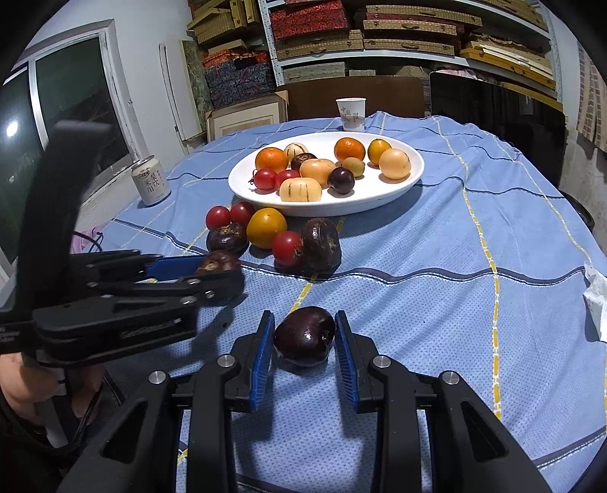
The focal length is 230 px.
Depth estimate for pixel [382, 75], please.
That's 1.033 m.
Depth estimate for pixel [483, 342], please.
That's 0.112 m.
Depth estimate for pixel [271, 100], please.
That's 1.228 m.
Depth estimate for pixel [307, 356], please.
That's 0.108 m.
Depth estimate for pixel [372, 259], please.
That's 0.183 m.
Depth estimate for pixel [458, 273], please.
That's 0.156 m.
